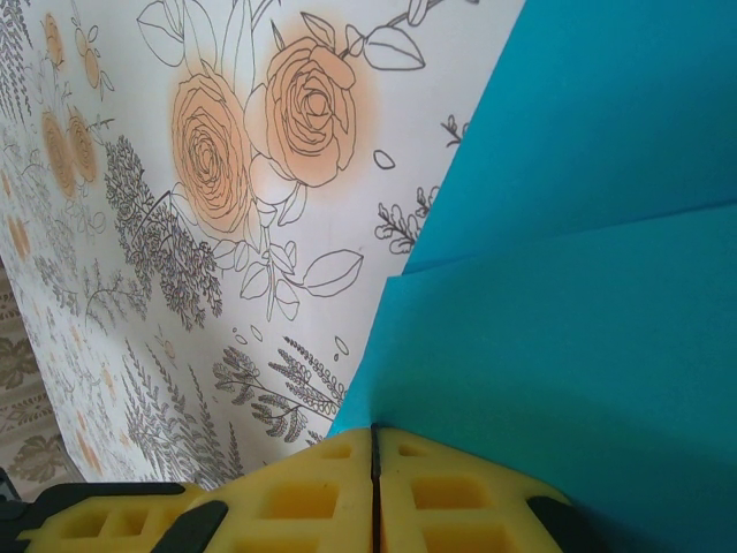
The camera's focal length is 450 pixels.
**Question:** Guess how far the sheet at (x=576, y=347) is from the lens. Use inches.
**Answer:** 2.2 in.

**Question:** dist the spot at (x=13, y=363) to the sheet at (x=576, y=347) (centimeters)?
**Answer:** 70.5 cm.

